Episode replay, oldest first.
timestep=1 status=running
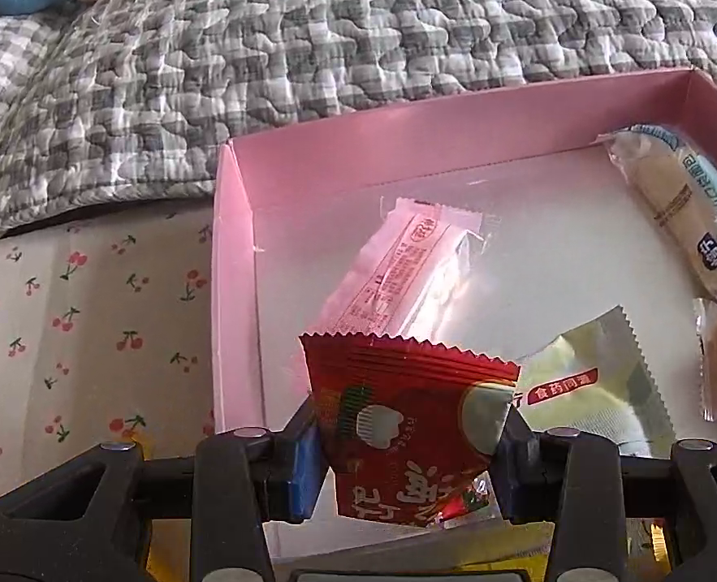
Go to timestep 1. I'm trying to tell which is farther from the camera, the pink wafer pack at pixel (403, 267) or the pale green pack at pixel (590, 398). The pink wafer pack.
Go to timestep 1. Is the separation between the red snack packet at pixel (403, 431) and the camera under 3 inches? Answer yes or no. No.
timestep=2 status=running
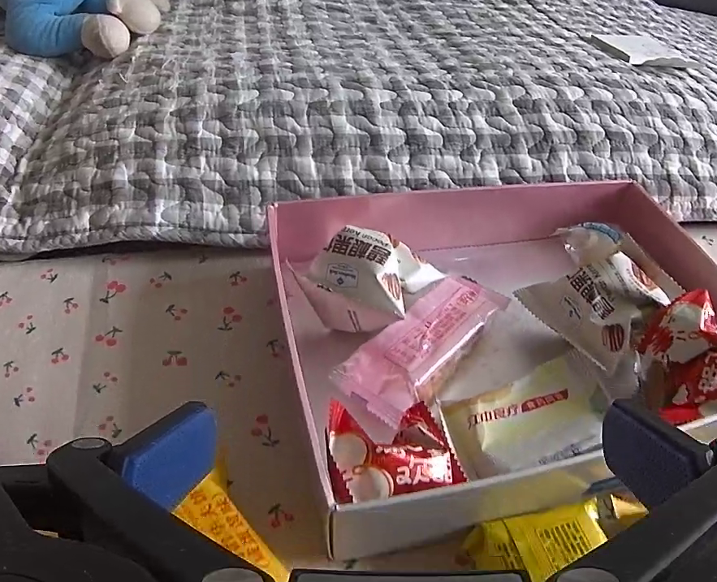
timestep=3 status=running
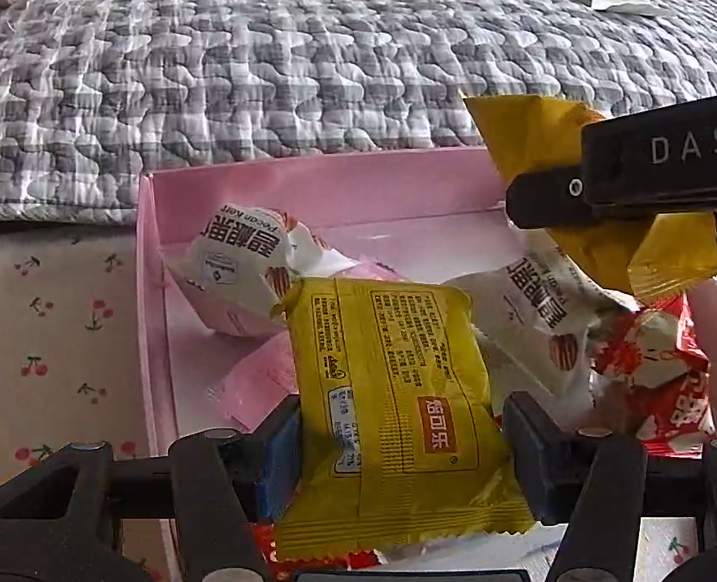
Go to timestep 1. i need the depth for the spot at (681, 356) 8.7 inches.
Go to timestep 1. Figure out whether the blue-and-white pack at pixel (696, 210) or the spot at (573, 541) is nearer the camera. The spot at (573, 541).
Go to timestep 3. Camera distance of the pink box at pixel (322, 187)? 12.0 inches.
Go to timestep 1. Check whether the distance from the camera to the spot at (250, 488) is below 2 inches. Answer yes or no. No.
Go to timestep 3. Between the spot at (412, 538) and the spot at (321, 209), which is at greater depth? The spot at (321, 209).
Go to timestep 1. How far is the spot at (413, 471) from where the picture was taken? 4.9 inches.
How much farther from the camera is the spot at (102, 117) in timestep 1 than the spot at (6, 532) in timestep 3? 10.0 inches.
